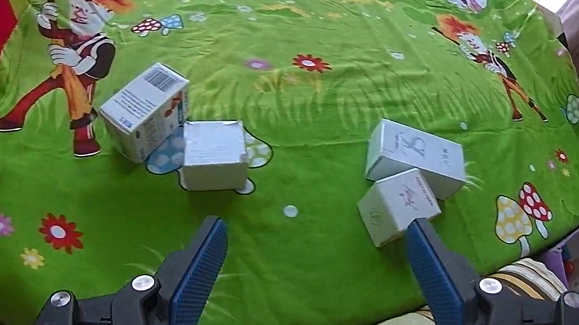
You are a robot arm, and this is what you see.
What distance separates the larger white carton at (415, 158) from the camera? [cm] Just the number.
24.5
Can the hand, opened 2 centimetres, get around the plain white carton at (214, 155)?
nope
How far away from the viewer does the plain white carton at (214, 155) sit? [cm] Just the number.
20.2
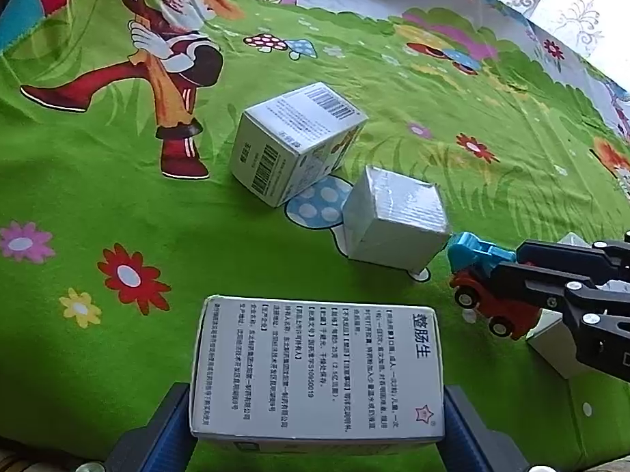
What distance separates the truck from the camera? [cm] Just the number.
20.9
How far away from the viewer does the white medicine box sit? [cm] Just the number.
10.7
